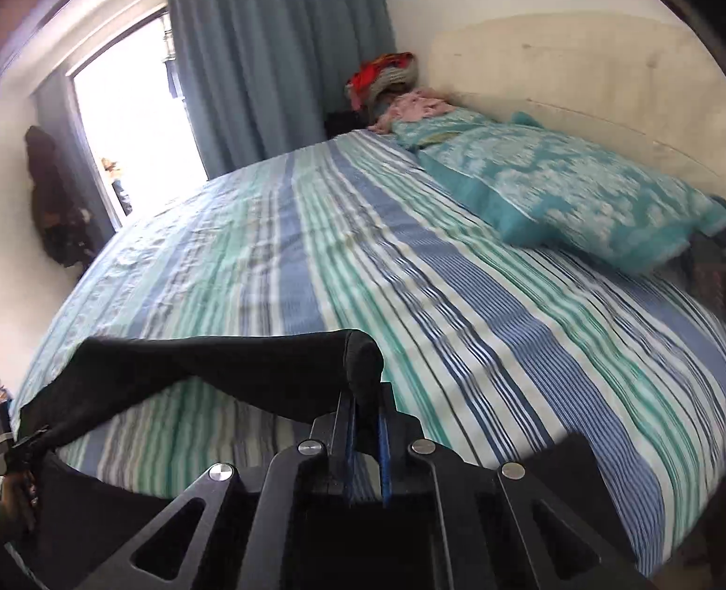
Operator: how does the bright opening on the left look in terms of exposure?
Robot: it's blown out to almost pure white, with hardly any detail visible through it.
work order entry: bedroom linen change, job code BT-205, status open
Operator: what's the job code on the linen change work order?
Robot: the job code is BT-205.
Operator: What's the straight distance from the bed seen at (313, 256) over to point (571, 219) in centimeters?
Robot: about 39.9 cm
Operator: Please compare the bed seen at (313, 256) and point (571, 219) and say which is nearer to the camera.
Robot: point (571, 219)
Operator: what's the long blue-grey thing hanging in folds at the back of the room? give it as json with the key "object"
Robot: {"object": "curtain"}
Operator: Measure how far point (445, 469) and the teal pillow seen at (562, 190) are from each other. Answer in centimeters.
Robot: about 40.7 cm
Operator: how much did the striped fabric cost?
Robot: can't tell from the photo
